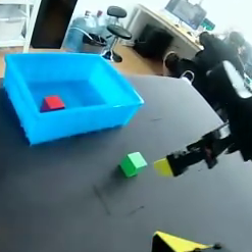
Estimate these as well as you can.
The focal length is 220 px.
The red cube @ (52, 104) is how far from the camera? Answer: 35.0 cm
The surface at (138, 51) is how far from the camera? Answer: 299.4 cm
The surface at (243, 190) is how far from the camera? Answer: 56.4 cm
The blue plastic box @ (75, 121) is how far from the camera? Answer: 33.5 cm
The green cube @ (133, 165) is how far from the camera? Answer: 35.5 cm
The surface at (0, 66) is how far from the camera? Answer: 149.1 cm
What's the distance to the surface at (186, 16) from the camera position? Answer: 253.1 cm
